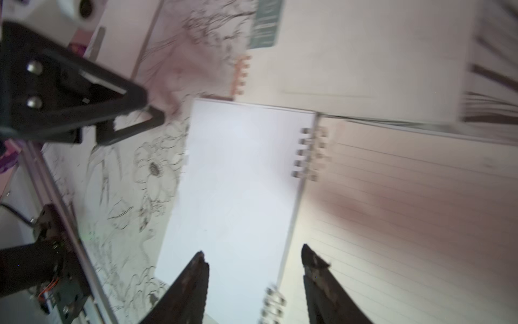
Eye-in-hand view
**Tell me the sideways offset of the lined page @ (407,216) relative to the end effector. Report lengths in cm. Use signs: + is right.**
11.4

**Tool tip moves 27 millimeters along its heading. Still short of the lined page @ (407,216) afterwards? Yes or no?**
yes

